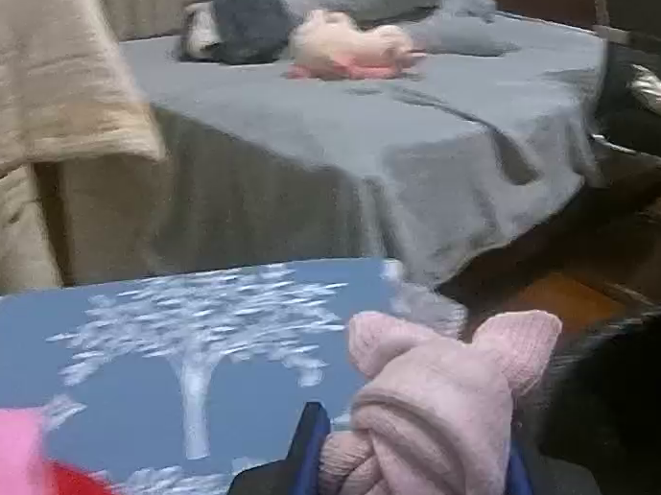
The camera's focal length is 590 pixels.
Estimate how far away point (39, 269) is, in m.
1.392
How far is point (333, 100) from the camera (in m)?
1.043
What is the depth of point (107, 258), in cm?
70.9
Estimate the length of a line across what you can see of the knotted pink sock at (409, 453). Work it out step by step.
True size ≈ 3.0 cm
Endpoints: (340, 430), (504, 484)
Size in pixels = √((504 − 340)² + (484 − 430)²) = 173 px
